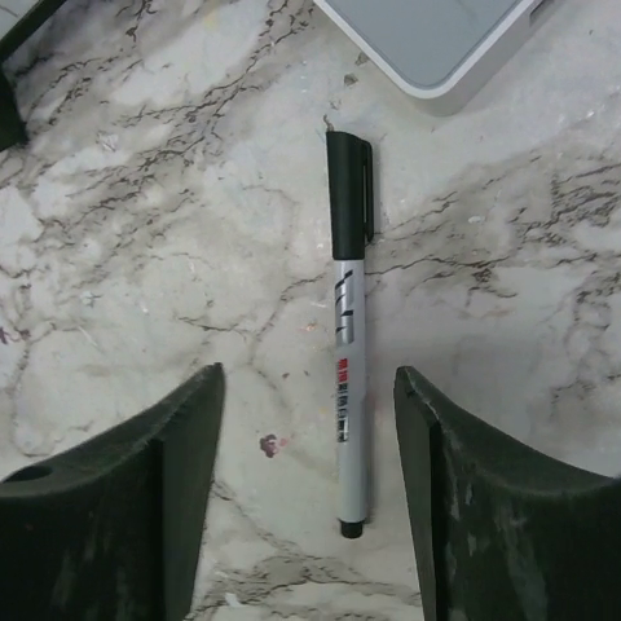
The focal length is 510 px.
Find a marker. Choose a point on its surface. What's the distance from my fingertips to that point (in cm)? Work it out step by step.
Where the fingertips would meet: at (312, 380), depth ≈ 14.9 cm
Marker: at (349, 154), depth ≈ 16.2 cm
Ahead = object depth - fingertip depth = 16.2 - 14.9 = 1.3 cm
Right of the fingertips ≈ 1.1 cm
Down from the fingertips ≈ -7.1 cm
Total distance = √(ahead² + right² + down²) = √(1.3² + 1.1² + (-7.1)²) = 7.3 cm
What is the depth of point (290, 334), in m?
0.189
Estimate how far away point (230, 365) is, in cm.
20.1
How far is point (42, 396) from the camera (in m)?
0.243
